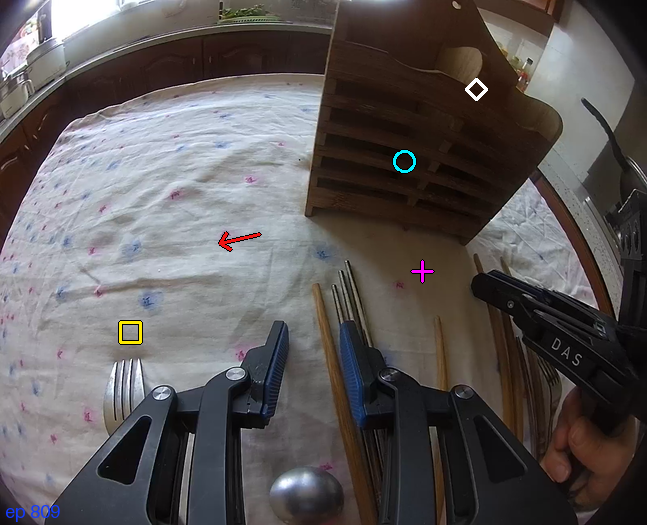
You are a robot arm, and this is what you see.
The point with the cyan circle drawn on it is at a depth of 125 mm.
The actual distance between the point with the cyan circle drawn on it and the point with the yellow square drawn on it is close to 182 mm.
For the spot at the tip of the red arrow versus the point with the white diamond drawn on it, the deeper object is the spot at the tip of the red arrow.
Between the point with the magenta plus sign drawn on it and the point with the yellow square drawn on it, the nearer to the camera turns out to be the point with the yellow square drawn on it.
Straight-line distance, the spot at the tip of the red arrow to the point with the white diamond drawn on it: 168 mm.
